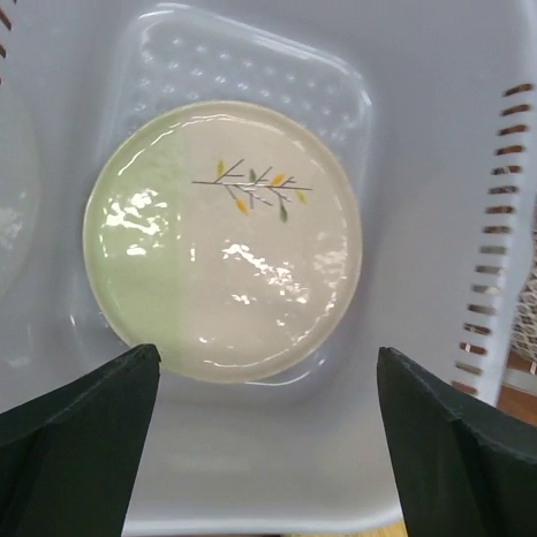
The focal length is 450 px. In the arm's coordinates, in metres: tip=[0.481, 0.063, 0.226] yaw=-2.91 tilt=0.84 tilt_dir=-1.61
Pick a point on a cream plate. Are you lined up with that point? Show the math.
Cream plate: at (221, 235)
Going straight down, the gripper lands at: (200, 301)
Error right in the picture ~ 0.016 m
Error up in the picture ~ 0.051 m
Picture right, in the arm's axes = (cos(yaw), sin(yaw)) = (cos(-2.91), sin(-2.91)) = (-0.973, -0.230)
Picture up, in the arm's axes = (-sin(yaw), cos(yaw)) = (0.230, -0.973)
Move = error right * picture right + error up * picture up = 0.016 * (-0.973, -0.230) + 0.051 * (0.230, -0.973) = (-0.004, -0.053) m
Target = tip + move = (0.481, 0.063) + (-0.004, -0.053) = (0.477, 0.010) m
Length of the move = sqrt((-0.004)**2 + (-0.053)**2) = 0.053 m
Lined up (within 0.02 m)? 0.053 >= 0.02, so no
